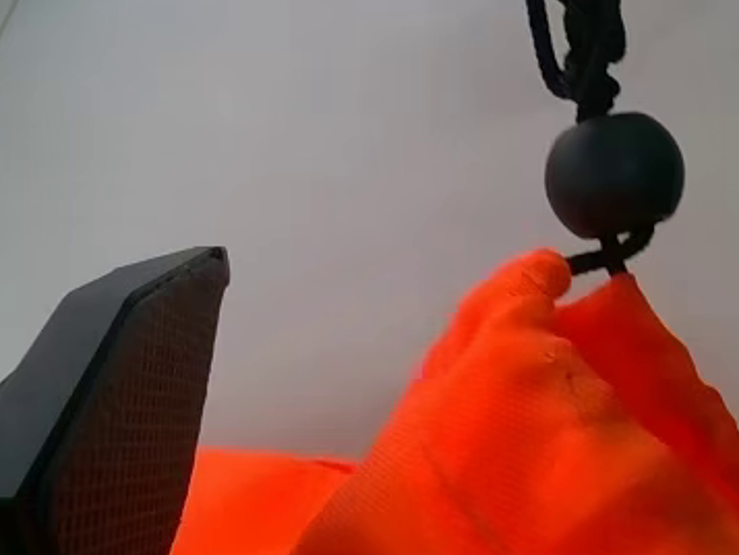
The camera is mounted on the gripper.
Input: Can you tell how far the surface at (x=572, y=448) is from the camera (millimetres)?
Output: 90 millimetres
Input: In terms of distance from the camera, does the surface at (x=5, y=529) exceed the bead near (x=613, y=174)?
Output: no
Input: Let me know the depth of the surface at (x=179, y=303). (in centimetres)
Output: 8.8 centimetres
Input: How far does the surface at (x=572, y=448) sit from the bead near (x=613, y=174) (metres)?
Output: 0.032 metres
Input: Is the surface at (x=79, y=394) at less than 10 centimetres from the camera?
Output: yes
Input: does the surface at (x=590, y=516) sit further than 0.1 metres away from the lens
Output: no
